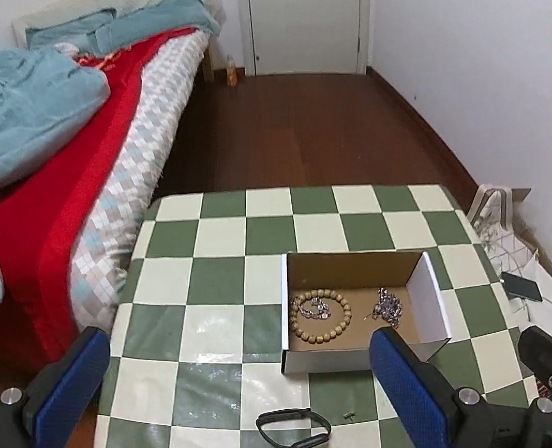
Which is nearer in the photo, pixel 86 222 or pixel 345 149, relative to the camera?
pixel 86 222

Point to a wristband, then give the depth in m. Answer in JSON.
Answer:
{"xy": [294, 431], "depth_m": 0.278}

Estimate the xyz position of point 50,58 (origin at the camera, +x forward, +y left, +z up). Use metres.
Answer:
(0.695, 0.670, 0.528)

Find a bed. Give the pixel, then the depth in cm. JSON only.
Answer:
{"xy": [39, 174], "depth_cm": 51.1}

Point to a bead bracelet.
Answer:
(321, 317)

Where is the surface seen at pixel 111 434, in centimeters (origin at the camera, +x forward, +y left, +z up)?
(25.8, 17.4, -23.3)

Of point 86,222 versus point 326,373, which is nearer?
point 326,373

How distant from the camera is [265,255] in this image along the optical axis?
444 mm

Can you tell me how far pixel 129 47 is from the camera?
1340mm

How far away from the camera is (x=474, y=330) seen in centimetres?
34.9

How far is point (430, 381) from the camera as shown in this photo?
0.246ft

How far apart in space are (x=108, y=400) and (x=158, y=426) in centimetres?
7.0

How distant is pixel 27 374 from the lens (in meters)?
0.645

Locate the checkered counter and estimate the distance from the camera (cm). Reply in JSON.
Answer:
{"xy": [214, 277], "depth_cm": 41.6}

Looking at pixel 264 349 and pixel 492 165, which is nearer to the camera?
pixel 264 349

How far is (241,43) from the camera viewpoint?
6.473 ft

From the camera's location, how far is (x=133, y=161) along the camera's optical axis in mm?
608

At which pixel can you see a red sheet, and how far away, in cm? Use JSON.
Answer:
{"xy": [64, 216], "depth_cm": 43.2}

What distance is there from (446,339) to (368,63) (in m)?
2.364

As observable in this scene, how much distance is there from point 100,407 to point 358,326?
32.4 cm

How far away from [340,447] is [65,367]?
0.979ft

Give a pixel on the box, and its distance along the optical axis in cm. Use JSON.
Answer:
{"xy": [359, 259], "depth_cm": 36.5}

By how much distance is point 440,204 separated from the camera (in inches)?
20.53
